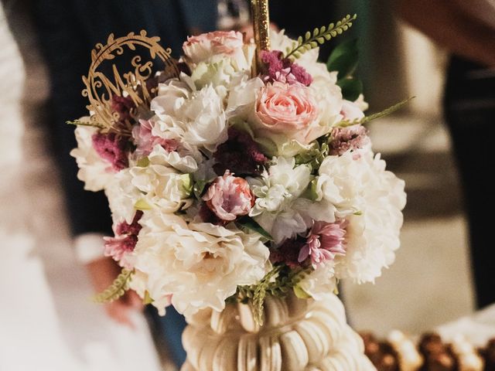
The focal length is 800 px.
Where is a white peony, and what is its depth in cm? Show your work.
Location: (197, 261)
Endpoints: (134, 252), (265, 272)
Span in pixels = √((265 − 134)² + (272 − 252)²) = 133 px
Real span ≈ 9.8 cm
Depth = focal length × real span / span in pixels = 800 × 9.8 / 133 = 58.9 cm
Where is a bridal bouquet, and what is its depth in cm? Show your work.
Location: (243, 176)
Endpoints: (87, 188), (377, 155)
Span in pixels = √((377 − 87)² + (188 − 155)²) = 292 px
Real span ≈ 22.0 cm
Depth = focal length × real span / span in pixels = 800 × 22.0 / 292 = 60.3 cm
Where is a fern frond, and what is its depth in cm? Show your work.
Location: (375, 115)
Endpoints: (337, 127), (414, 97)
Span in pixels = √((414 − 337)² + (127 − 97)²) = 83 px
Real span ≈ 6.3 cm
Depth = focal length × real span / span in pixels = 800 × 6.3 / 83 = 60.7 cm
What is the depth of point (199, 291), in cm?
59.1
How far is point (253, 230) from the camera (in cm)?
59.2
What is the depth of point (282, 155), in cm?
60.0
